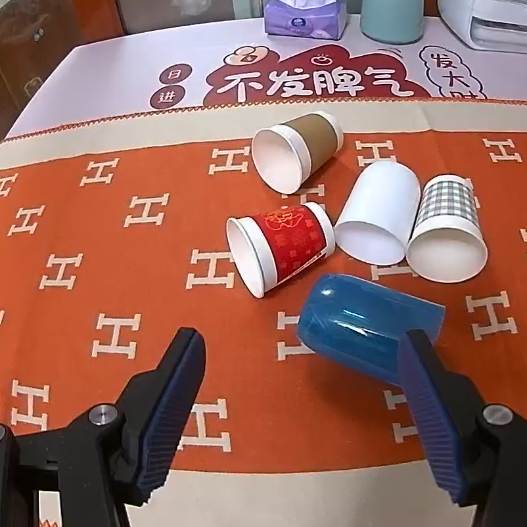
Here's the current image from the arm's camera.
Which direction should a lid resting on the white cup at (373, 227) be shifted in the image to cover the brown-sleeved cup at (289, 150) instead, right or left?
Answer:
Left
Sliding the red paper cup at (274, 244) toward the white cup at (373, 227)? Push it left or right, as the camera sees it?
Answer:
Right
